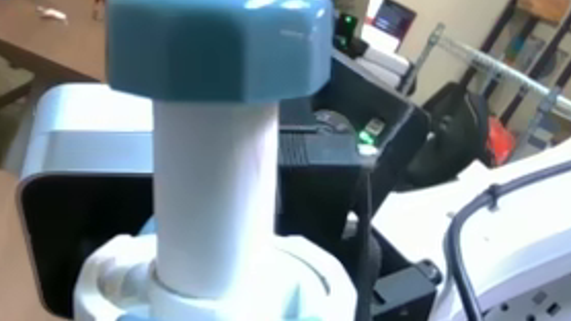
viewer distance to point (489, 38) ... 432 cm
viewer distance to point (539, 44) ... 434 cm
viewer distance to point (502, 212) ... 35 cm
